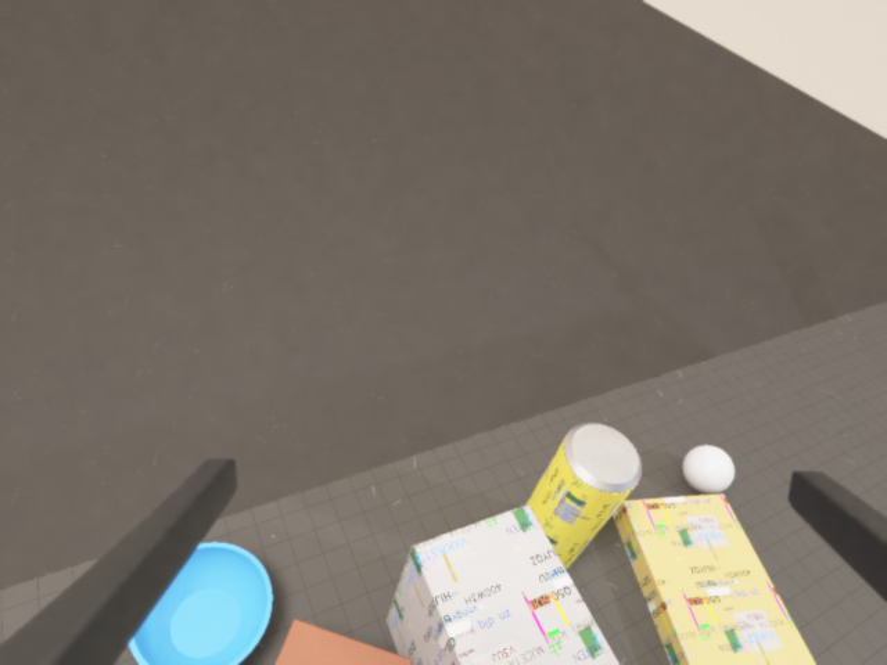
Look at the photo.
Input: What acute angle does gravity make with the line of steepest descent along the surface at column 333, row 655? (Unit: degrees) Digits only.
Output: 90
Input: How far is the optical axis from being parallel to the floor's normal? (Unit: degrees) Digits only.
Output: 46
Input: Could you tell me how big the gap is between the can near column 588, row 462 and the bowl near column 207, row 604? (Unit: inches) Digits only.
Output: 7.3
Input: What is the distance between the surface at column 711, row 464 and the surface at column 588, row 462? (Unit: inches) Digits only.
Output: 8.1
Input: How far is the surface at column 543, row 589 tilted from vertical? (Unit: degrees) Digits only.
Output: 90
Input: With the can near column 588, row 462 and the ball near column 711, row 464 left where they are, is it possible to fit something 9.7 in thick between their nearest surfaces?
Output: no
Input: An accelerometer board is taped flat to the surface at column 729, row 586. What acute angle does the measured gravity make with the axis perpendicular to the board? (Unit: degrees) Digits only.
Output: 0
